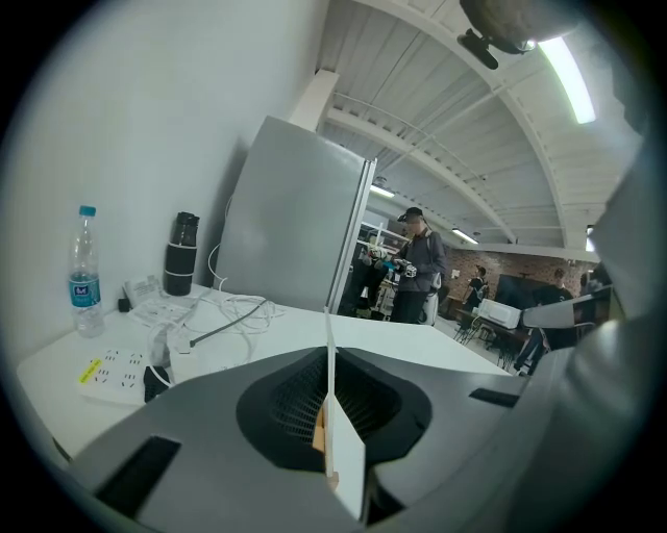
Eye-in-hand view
**Would you say the spot at (386, 318) or the spot at (360, 258) is farther from the camera?**
spot at (386, 318)

**Between the spot at (277, 337) and the spot at (474, 198), what's the distance, in feet? Roughly is fine.**
12

**How far is the spot at (474, 198) from where the picture was taken, in feet? Roughly is fine.**
8

**From where this photo was taken, how far away is the spot at (388, 232), in feet? Roughly is fine.**
12

